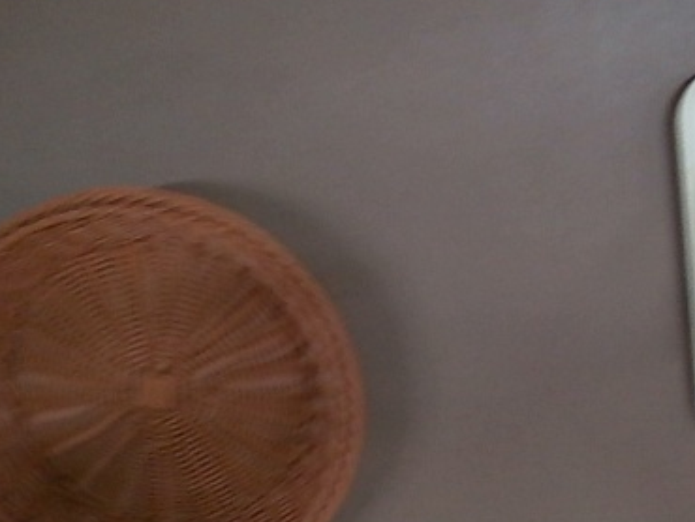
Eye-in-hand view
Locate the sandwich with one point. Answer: no sandwich visible
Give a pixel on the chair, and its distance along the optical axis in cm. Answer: no chair in this image
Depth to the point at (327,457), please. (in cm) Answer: approx. 48.7 centimetres
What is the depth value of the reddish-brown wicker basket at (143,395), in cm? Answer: approx. 53.3 centimetres
